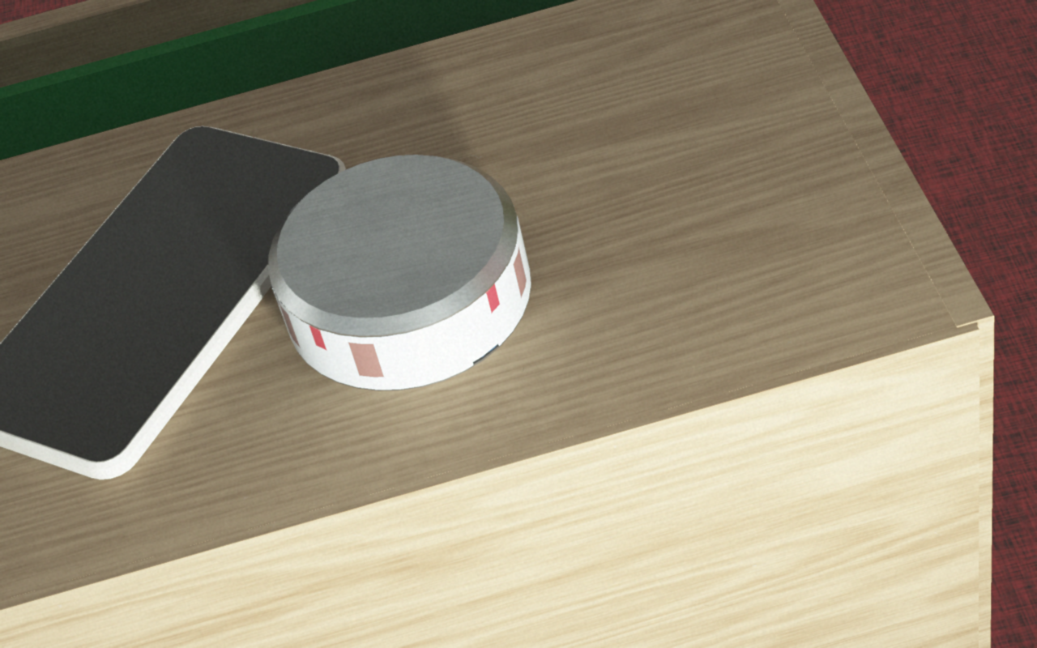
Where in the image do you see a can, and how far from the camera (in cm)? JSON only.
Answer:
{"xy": [400, 272], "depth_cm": 65.0}

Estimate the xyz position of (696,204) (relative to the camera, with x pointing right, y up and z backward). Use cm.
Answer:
(6.2, 4.2, -69.9)

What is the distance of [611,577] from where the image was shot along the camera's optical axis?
68.5 cm

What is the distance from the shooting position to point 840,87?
728mm

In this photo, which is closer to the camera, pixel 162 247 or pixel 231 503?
pixel 231 503

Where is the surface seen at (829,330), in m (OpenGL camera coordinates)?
(0.101, -0.002, -0.649)

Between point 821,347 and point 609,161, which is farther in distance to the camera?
point 609,161

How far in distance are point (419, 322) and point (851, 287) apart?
0.474 feet

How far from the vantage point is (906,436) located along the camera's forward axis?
66.8cm

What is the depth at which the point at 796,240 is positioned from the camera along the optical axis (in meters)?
0.68

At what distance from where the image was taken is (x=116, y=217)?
2.405 ft

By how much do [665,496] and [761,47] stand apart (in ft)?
0.62

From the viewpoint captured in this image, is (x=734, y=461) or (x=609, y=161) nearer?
(x=734, y=461)

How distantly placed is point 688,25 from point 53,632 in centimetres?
32.9

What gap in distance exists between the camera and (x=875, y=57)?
119.12 inches

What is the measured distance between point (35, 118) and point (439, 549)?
0.34m

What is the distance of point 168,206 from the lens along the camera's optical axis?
0.73 meters

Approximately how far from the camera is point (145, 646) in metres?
0.65
